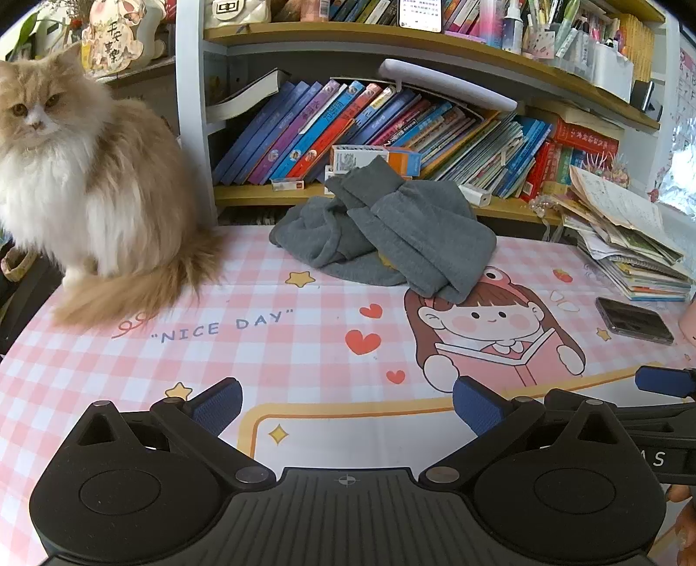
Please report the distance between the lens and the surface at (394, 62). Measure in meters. approximately 0.380 meters
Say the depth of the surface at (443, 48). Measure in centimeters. approximately 42.5 centimeters
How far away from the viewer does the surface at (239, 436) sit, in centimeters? approximately 21.6 centimeters
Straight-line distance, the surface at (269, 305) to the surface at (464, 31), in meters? approximately 0.537 meters
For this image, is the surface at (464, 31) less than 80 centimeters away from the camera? yep
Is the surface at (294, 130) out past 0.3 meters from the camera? yep
